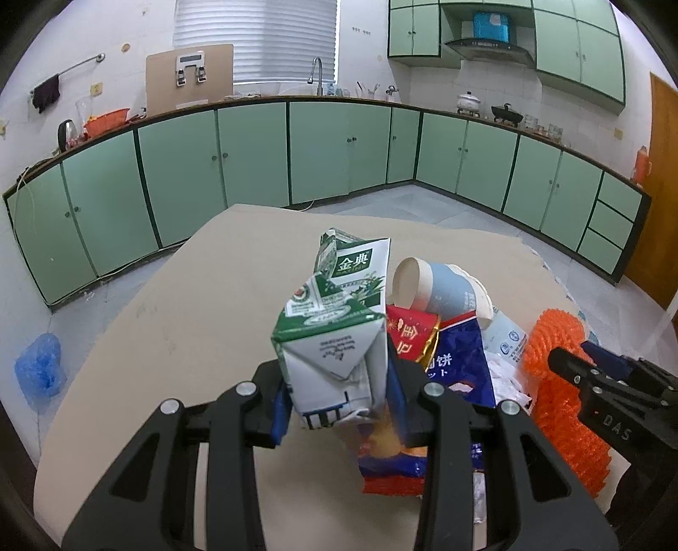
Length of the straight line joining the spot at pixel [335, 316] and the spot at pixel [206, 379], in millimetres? 157
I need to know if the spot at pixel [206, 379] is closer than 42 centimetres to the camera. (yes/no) Yes.
